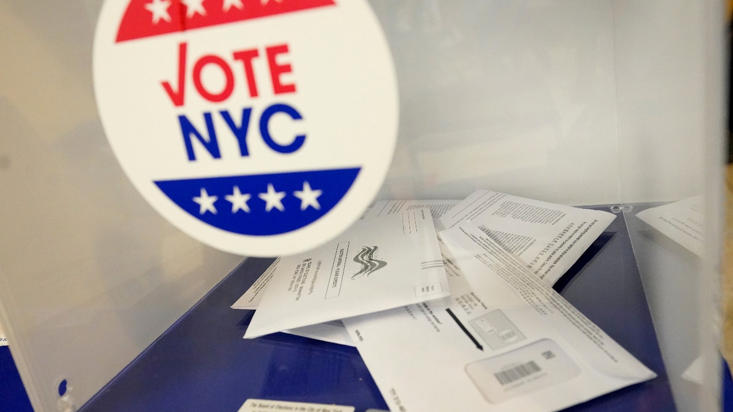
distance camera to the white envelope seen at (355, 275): 21.9 inches
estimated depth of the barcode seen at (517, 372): 17.2 inches
